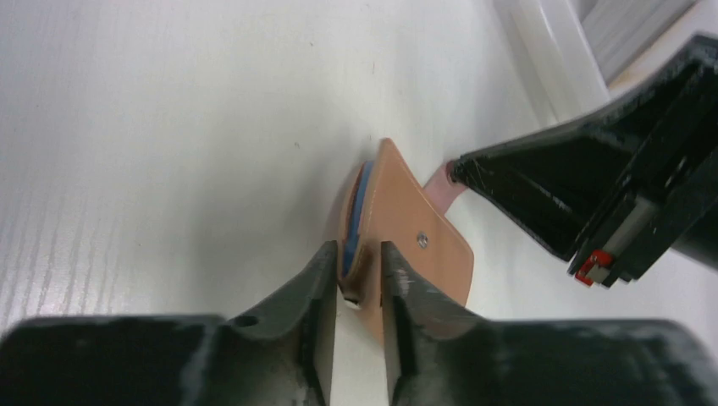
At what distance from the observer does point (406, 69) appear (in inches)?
8.95

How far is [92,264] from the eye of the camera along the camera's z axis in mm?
136

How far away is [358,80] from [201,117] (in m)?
0.089

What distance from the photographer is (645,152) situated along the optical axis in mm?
135

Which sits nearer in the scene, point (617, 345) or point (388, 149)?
point (617, 345)

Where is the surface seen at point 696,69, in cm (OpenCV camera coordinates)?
(11.0, -4.4, 12.0)

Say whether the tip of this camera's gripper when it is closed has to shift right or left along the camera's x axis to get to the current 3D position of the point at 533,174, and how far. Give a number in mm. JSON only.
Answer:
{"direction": "right", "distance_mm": 87}

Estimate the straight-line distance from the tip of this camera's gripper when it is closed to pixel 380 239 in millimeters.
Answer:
15

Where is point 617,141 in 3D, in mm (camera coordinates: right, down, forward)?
(102, -25, 146)

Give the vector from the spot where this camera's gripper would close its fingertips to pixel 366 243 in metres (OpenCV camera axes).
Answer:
(0.002, -0.002, 0.002)

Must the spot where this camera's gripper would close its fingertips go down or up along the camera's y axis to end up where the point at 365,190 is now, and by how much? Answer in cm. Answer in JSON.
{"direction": "up", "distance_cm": 2.5}

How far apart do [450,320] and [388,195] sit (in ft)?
0.336

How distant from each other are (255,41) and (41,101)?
0.091 metres

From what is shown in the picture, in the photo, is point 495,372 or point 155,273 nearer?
point 495,372

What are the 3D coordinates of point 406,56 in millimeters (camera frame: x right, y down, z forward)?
(26, -93, 229)

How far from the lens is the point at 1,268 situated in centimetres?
12.4

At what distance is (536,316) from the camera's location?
0.832 feet

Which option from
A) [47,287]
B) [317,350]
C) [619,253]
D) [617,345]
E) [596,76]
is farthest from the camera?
[596,76]

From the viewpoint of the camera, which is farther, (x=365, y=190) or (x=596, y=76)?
(x=596, y=76)

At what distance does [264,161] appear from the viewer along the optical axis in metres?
0.175

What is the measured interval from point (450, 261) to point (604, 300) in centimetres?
18.0

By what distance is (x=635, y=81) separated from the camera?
33.2 cm

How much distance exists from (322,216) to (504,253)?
0.134 m

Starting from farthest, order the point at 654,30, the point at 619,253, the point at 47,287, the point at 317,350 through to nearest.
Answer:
1. the point at 654,30
2. the point at 619,253
3. the point at 47,287
4. the point at 317,350

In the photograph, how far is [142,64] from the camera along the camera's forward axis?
155mm

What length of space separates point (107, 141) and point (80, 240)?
40mm

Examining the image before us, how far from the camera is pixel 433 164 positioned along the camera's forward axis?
0.227 metres
